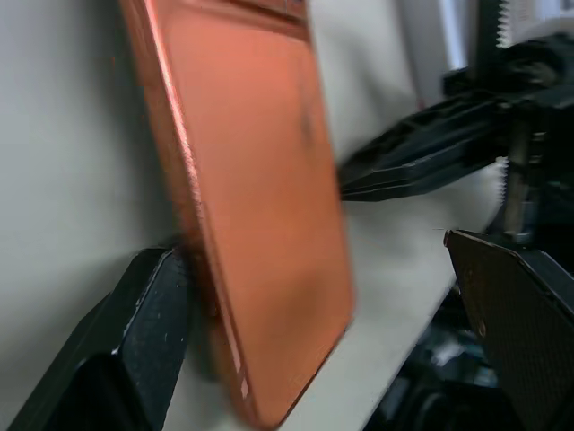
Q: Which is nearer to the camera, would you say: point (x=304, y=39) or point (x=104, y=96)?
A: point (x=104, y=96)
Q: Which sits in front relative to the camera, point (x=536, y=126) or point (x=219, y=64)?
A: point (x=219, y=64)
Q: How far is point (x=294, y=62) from point (x=100, y=235)? Answer in cm.
A: 7.6
Q: whats closer to the camera point (x=93, y=314) or point (x=100, y=235)
A: point (x=93, y=314)
Q: Is point (x=294, y=62) more than 6 centimetres from where the picture was taken? True or false?
A: True
Q: Distance, point (x=104, y=96) to point (x=536, y=126)? Answer in cm.
A: 14.5
Q: Compute the norm of the vector from point (x=219, y=64) to point (x=304, y=39). Answer in cm.
A: 4.2
